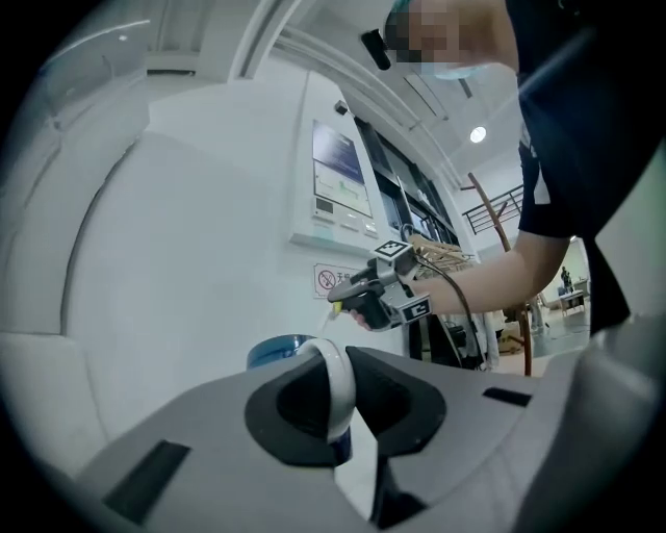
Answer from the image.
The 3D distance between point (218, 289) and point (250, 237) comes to sixteen centimetres.
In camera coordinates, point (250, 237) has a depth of forty centimetres.
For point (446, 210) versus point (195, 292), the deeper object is point (446, 210).
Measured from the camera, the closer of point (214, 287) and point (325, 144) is point (214, 287).
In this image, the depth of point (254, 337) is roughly thirty-three centimetres.
